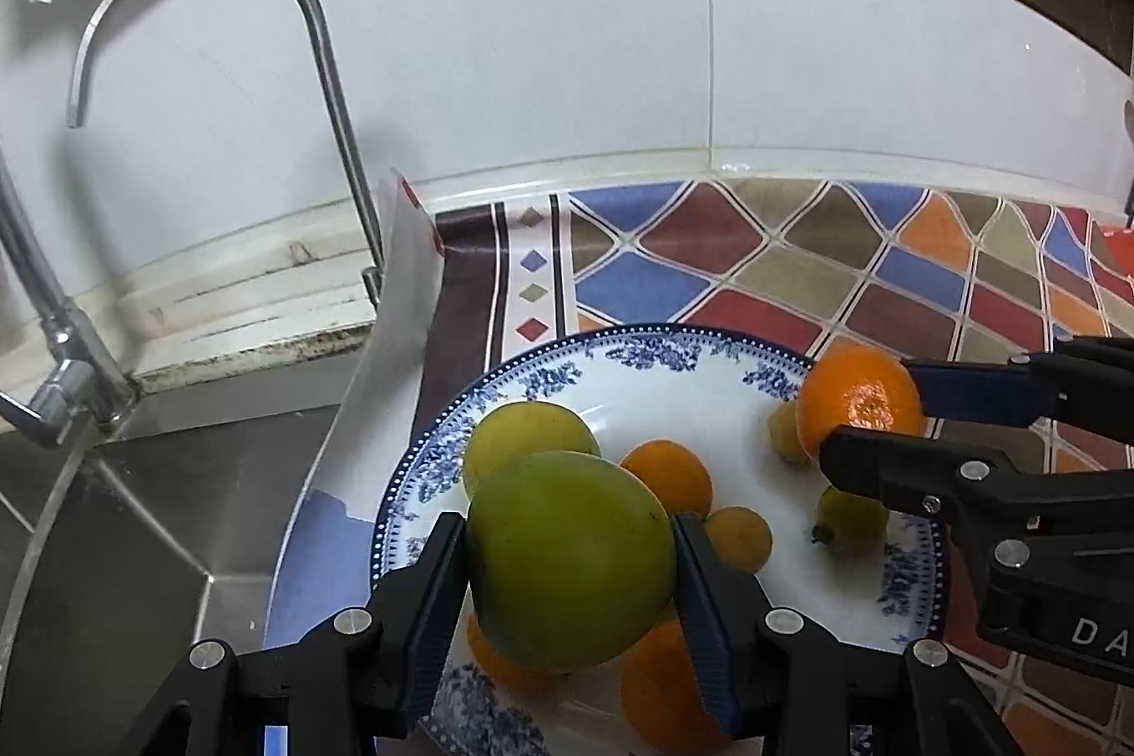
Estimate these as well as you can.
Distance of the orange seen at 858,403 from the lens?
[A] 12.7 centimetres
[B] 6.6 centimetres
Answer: [A]
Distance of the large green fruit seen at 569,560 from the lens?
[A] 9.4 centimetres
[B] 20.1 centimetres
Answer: [A]
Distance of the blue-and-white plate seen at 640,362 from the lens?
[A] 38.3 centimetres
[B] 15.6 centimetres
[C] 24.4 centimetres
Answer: [C]
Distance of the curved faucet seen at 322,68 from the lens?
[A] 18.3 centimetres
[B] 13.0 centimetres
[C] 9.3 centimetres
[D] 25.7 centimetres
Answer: [A]
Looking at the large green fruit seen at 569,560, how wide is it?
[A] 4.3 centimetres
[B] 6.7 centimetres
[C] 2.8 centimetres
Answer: [A]
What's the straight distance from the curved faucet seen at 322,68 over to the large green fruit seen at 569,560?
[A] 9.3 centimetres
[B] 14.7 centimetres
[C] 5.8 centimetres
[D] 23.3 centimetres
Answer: [D]
